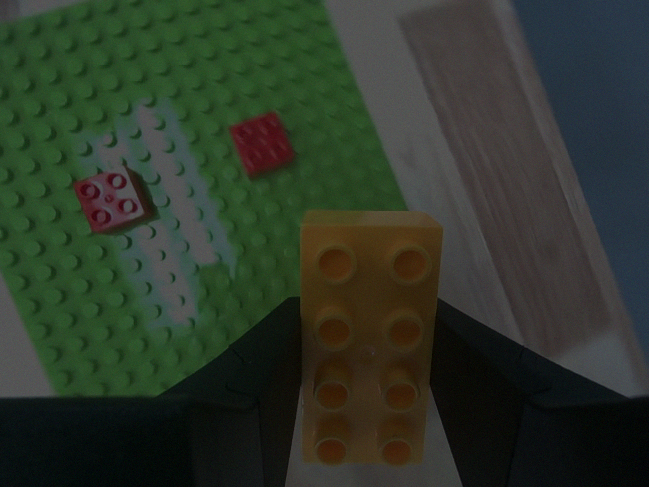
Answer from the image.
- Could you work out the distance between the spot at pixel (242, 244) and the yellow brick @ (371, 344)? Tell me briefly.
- I'd say 18.6 cm.
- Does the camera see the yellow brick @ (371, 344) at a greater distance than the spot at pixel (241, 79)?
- No
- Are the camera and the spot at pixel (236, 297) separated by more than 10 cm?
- Yes
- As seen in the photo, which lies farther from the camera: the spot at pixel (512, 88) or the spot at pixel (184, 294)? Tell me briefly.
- I think the spot at pixel (512, 88).
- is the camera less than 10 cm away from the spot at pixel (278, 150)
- No
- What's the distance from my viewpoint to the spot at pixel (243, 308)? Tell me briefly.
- About 26.8 cm from the camera.
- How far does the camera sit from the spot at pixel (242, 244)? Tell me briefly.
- Around 26.7 cm.
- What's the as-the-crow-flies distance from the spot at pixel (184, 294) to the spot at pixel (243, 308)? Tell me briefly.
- About 4.0 cm.
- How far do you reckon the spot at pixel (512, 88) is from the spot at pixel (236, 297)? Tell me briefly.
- Close to 25.7 cm.
